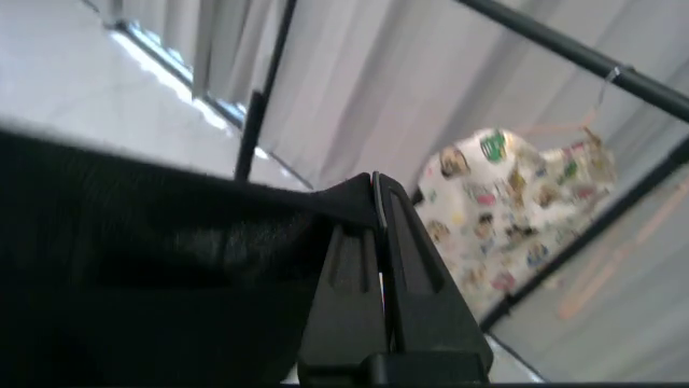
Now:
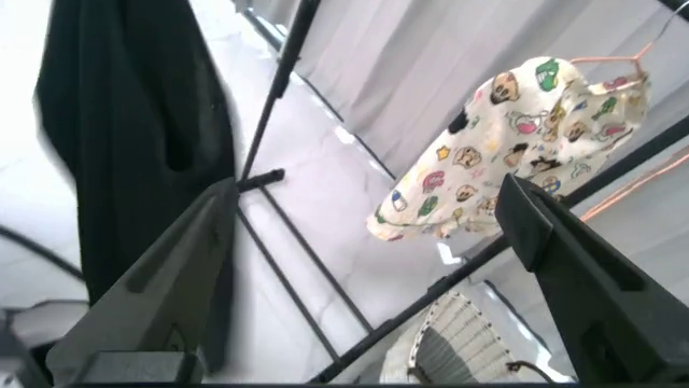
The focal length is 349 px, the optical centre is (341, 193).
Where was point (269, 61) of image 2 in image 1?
[232, 140]
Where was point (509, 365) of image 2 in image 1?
out of view
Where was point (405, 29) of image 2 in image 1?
[361, 96]
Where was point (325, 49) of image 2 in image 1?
[287, 121]
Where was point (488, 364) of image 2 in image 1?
out of view
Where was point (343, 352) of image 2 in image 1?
out of view
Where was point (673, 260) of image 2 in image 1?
[664, 286]
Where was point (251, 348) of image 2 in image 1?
out of view
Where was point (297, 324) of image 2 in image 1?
out of view
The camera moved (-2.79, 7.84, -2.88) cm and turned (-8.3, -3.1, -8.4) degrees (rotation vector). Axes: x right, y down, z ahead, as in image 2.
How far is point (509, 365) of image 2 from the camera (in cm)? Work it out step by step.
Match in image 1: out of view, so can't triangulate
Estimated depth ~ 81.5 cm
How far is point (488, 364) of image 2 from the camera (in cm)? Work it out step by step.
Match in image 1: out of view, so can't triangulate
Estimated depth ~ 86.6 cm
